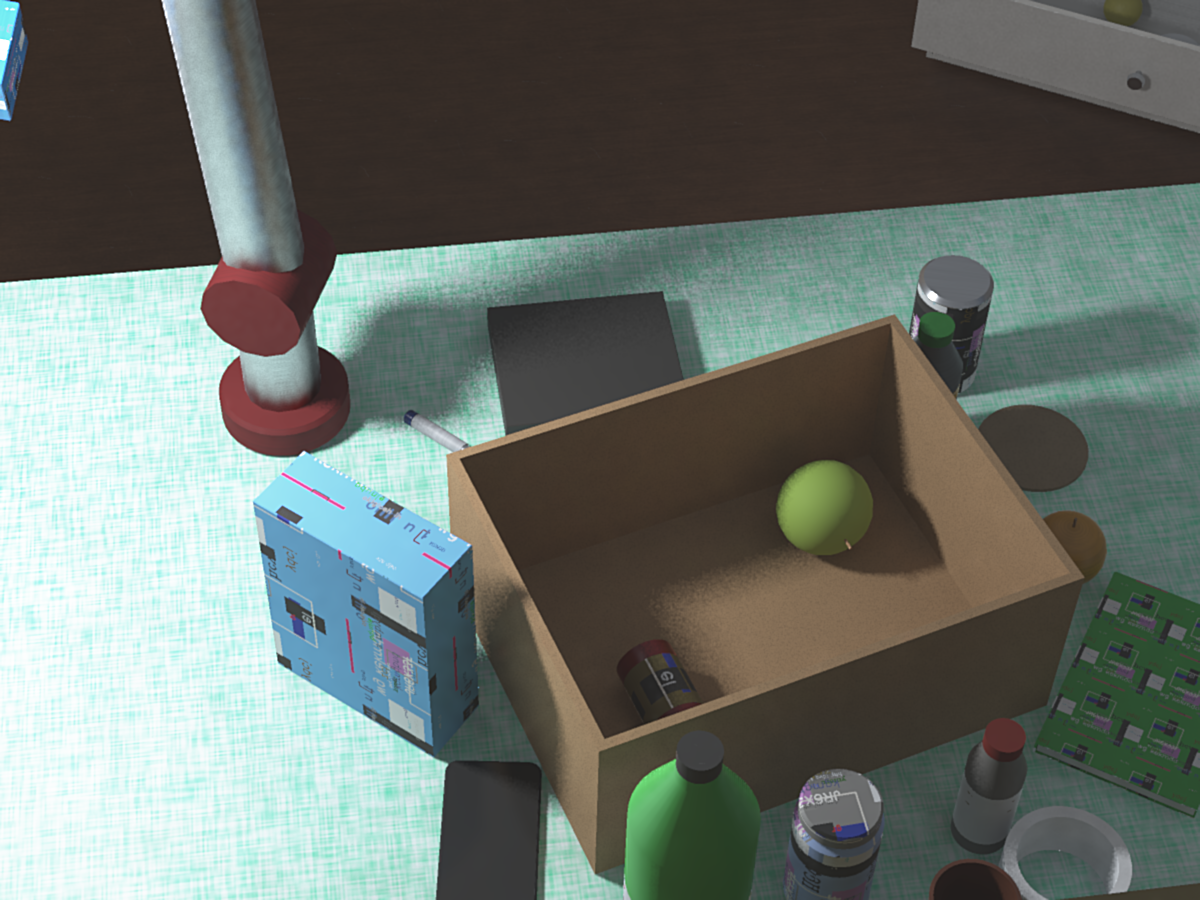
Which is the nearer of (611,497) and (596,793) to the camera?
(596,793)

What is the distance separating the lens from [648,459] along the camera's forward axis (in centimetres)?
187.4

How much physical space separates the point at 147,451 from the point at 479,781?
0.459m

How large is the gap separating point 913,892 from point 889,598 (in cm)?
27.8

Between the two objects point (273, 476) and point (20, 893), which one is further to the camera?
point (273, 476)

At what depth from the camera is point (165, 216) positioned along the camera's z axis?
11.636 feet

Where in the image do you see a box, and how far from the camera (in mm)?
(370, 602), 1682 mm

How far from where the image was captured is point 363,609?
1.696 metres

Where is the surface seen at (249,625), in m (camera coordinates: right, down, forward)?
(-0.290, 0.145, 1.871)

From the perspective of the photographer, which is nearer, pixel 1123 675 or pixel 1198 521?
pixel 1123 675

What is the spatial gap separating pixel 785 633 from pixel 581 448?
23.3 cm

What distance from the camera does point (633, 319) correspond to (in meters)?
2.075

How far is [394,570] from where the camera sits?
1.648m

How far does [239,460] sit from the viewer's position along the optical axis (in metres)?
1.988

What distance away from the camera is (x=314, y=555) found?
1686 millimetres

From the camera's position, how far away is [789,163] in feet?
11.987

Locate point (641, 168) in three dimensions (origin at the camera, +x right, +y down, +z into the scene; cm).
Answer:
(6.7, -45.4, 364.0)

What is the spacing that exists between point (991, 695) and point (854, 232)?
580 mm
